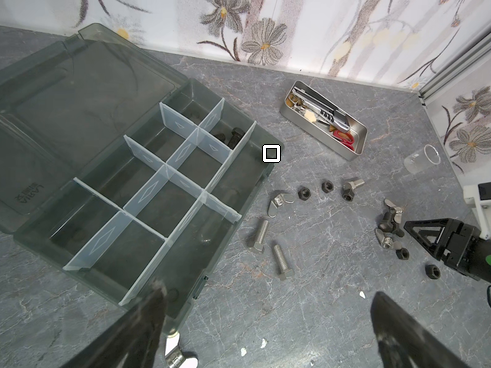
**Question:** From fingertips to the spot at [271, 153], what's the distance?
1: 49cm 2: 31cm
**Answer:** 2

